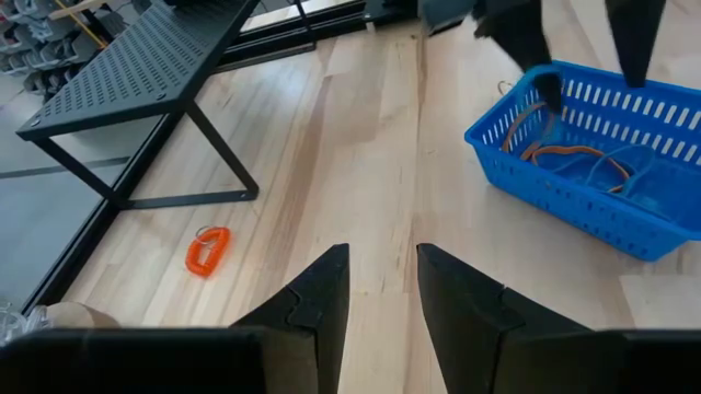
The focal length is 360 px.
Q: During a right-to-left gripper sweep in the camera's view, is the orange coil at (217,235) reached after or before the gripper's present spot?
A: After
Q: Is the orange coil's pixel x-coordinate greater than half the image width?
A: No
